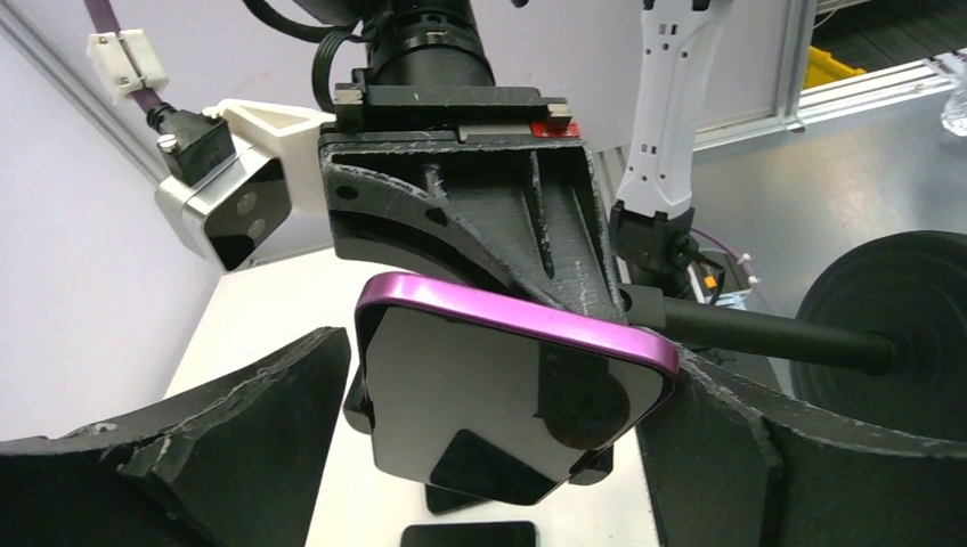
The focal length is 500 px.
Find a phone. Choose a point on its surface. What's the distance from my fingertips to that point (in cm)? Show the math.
Where the fingertips would meet: pixel (484, 341), depth ≈ 14.9 cm
Phone: pixel (512, 382), depth ≈ 11.8 cm
Forward = object depth − fingertip depth = 11.8 − 14.9 = -3.1 cm
Right of the fingertips ≈ 0.7 cm
Down from the fingertips ≈ 0.6 cm
Straight-line distance = √(forward² + right² + down²) = √((-3.1)² + 0.7² + 0.6²) = 3.2 cm
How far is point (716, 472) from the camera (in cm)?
8.8
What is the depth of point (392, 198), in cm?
17.5
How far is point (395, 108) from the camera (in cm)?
17.8
